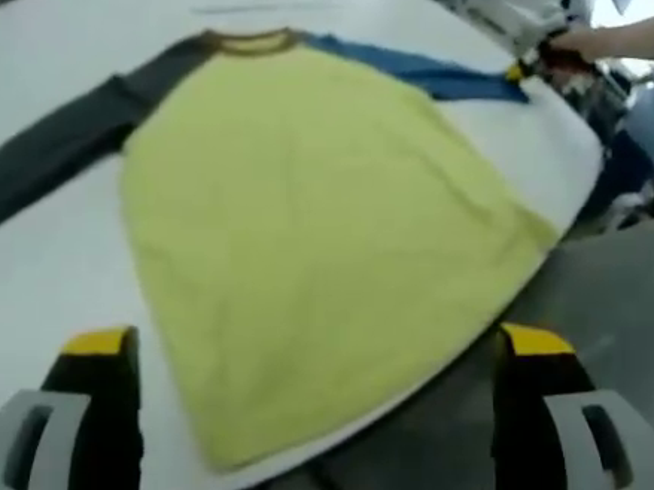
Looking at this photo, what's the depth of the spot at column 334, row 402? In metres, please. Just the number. 0.179
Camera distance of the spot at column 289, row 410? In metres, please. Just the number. 0.170
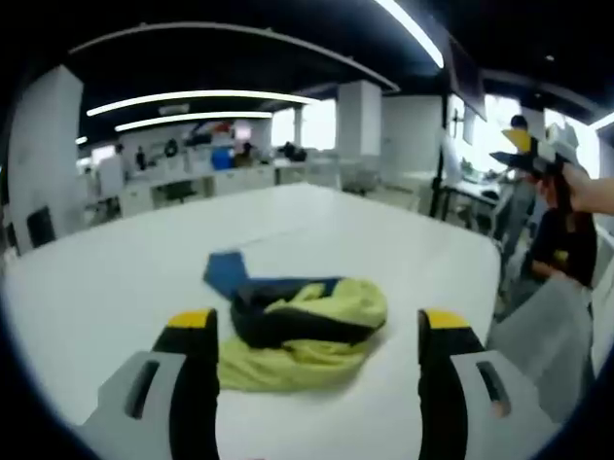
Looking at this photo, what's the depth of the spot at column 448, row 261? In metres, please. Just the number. 0.444
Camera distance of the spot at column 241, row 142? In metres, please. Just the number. 4.883
